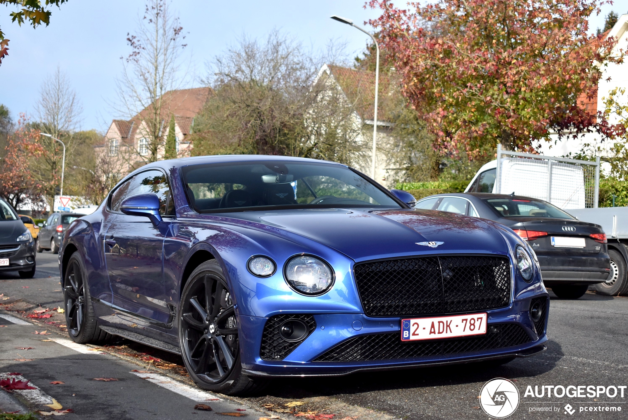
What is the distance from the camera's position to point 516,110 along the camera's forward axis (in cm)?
1933

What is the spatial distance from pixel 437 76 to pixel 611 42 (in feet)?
15.2

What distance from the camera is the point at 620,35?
29844 mm

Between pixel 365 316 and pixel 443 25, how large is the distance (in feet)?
67.5

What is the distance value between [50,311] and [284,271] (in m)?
6.09

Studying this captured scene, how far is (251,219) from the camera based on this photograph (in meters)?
4.71

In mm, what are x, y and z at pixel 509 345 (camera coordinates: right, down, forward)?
(1176, 815, 4473)

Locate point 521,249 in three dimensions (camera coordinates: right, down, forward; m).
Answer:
(1.31, 0.25, 4.71)

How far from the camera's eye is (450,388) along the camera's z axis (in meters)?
4.56

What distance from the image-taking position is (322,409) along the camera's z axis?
416 cm

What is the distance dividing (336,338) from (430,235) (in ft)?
2.88

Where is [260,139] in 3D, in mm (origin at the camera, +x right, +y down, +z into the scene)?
(-2444, -3208, 33875)

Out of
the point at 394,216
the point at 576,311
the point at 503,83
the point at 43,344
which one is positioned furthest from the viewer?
the point at 503,83

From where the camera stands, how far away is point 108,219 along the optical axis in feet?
21.2

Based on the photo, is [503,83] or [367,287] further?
[503,83]

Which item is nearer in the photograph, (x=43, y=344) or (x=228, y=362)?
(x=228, y=362)

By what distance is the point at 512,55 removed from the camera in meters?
19.4

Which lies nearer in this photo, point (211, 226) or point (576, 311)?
point (211, 226)

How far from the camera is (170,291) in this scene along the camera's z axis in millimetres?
4949

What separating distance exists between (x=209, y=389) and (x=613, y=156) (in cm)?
2003

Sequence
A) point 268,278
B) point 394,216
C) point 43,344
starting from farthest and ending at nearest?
1. point 43,344
2. point 394,216
3. point 268,278

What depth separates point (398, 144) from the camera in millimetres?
42344

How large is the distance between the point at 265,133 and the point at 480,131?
15219 millimetres
